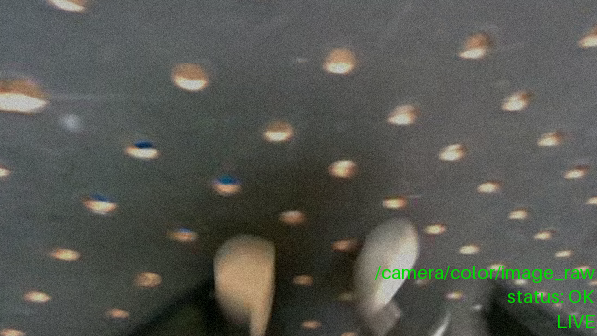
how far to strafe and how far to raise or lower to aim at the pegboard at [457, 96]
I'd say 2.5 cm right and 5.6 cm up.
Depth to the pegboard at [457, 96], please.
7.7 cm, roughly.
